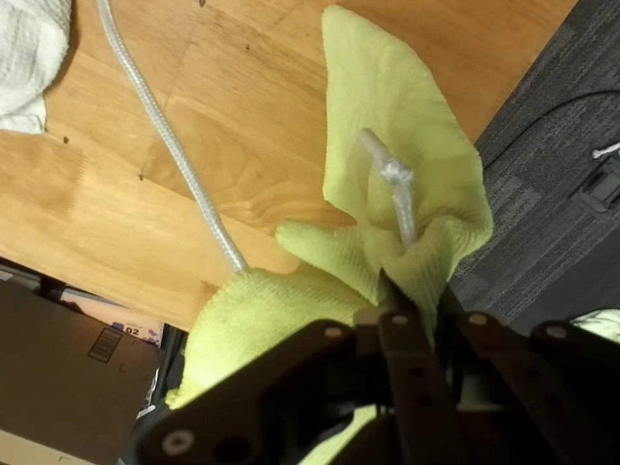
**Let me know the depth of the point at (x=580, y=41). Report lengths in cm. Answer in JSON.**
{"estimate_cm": 121.8}

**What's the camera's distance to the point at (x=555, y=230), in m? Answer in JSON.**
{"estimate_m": 1.513}

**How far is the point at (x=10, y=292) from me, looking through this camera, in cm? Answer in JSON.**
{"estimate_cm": 89.6}

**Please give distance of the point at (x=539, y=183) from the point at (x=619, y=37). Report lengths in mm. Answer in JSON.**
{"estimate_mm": 431}

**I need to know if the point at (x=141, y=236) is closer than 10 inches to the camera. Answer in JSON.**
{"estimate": false}

